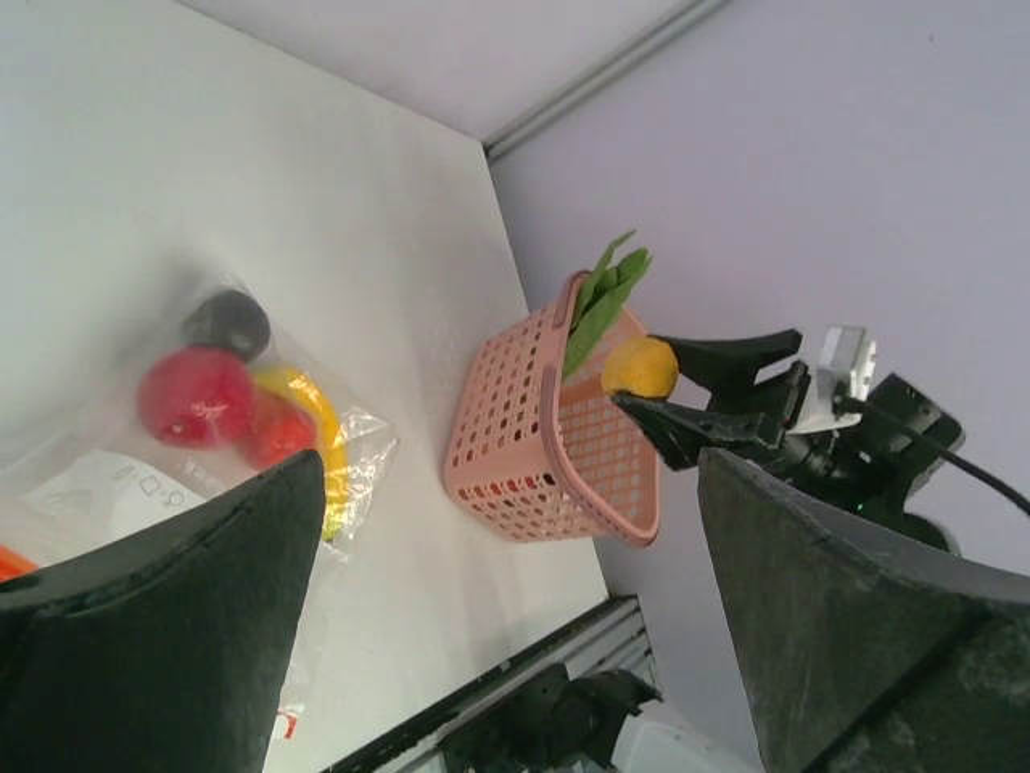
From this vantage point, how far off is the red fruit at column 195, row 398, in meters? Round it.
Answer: 0.43
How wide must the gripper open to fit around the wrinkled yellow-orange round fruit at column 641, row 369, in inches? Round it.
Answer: 2
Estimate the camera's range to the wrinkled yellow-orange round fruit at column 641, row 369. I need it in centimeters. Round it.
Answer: 49
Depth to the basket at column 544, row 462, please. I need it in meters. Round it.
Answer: 0.57
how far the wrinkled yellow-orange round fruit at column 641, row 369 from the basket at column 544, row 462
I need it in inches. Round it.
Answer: 6
